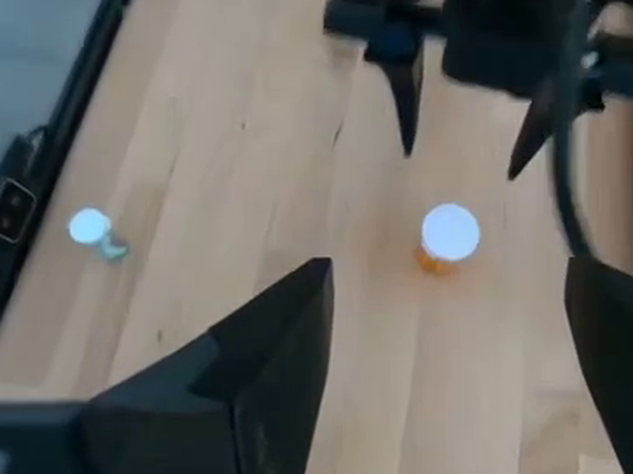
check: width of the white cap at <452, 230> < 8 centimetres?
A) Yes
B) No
A
